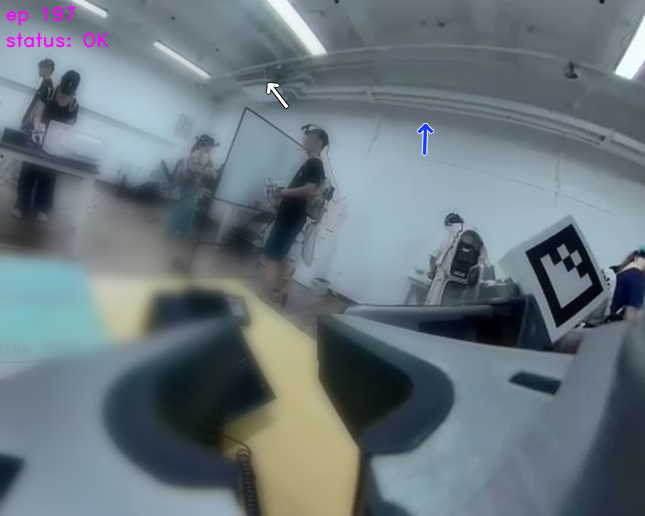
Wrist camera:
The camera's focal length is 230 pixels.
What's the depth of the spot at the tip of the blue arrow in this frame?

2.82 m.

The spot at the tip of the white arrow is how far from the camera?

3.16 m.

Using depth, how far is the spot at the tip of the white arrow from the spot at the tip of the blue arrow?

2.67 m.

